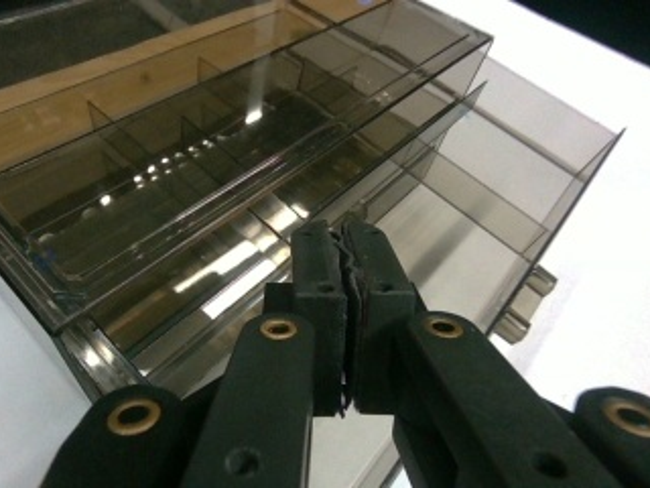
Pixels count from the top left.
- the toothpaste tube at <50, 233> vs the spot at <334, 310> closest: no toothpaste tube in this image
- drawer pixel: <472, 214>
